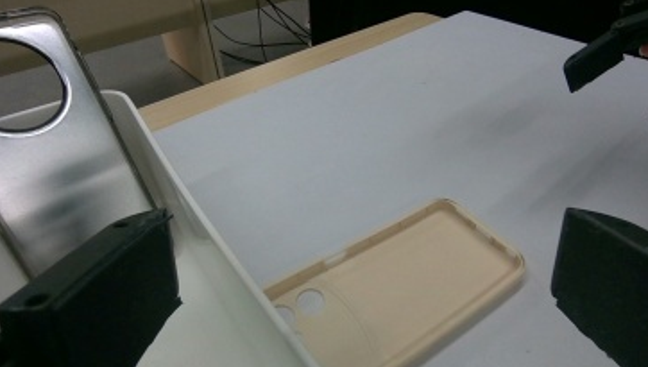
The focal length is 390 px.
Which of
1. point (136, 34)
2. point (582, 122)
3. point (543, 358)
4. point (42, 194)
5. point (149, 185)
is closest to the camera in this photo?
point (543, 358)

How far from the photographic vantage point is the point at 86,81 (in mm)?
241

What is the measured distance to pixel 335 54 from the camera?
0.568 m

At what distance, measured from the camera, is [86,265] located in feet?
0.217

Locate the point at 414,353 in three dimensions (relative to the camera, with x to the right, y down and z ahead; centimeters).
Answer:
(4.9, 9.3, 20.8)

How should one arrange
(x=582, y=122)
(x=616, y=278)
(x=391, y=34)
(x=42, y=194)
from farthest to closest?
(x=391, y=34), (x=582, y=122), (x=42, y=194), (x=616, y=278)

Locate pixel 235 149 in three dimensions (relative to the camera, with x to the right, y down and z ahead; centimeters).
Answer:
(-8.2, -3.1, 36.4)

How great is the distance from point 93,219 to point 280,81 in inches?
12.61

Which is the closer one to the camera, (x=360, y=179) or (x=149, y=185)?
(x=149, y=185)

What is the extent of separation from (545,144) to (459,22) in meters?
0.317

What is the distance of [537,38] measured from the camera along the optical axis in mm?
539

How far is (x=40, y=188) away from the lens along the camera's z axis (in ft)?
0.748

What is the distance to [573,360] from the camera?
206 millimetres

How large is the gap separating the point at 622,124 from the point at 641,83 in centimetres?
10.6

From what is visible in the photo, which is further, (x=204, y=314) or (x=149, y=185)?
(x=149, y=185)

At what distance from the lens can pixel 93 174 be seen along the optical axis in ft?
0.798

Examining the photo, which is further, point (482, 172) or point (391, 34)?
point (391, 34)

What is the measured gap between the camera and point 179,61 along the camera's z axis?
2042 mm

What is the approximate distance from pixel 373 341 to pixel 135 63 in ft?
7.610

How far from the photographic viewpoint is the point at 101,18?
1425 millimetres

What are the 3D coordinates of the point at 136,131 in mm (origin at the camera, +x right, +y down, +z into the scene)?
(-117, -32, 246)

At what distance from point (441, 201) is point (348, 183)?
0.077 metres

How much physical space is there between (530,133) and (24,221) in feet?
1.328
